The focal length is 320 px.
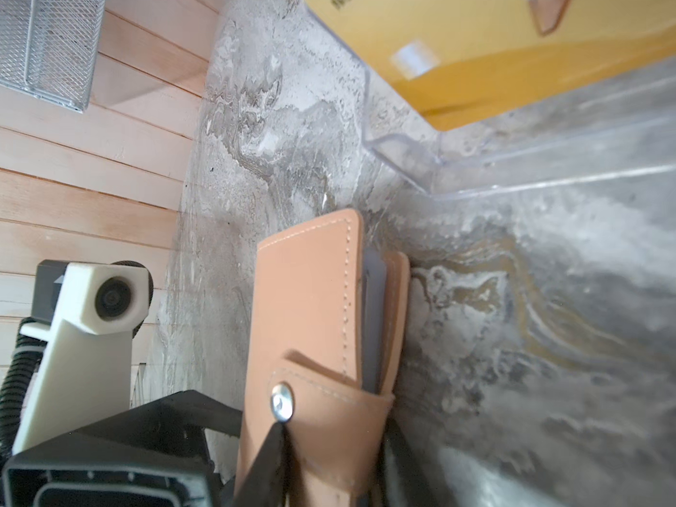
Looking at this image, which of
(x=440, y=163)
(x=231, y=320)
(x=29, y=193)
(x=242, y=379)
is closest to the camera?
(x=440, y=163)

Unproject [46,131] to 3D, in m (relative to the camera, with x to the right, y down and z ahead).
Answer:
(-0.416, -0.163, 0.451)

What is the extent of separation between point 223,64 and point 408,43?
0.391 meters

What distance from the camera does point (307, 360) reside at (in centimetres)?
9.3

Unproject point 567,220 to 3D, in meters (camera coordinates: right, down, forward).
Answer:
(0.051, -0.007, 0.073)

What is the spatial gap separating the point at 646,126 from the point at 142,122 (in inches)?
23.81

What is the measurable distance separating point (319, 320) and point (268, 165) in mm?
156

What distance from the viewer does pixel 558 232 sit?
7.4cm

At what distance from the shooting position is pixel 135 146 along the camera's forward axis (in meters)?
0.512

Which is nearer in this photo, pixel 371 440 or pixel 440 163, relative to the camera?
pixel 371 440

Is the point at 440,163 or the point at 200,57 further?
the point at 200,57

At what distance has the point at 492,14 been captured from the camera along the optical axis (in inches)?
2.48

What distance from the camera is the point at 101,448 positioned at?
0.121 metres

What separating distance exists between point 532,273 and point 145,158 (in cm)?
59.3

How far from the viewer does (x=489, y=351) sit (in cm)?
8.2

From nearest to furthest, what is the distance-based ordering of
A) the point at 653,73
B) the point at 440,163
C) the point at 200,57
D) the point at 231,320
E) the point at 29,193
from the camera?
the point at 653,73
the point at 440,163
the point at 231,320
the point at 29,193
the point at 200,57

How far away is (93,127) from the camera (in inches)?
18.83

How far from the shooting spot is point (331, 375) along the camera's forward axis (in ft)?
0.281

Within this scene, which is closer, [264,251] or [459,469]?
[459,469]

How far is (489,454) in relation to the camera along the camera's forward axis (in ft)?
0.257

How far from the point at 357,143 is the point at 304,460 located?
0.370 ft

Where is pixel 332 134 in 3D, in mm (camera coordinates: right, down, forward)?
(-3, -55, 160)

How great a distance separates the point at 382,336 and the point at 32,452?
13.7 cm
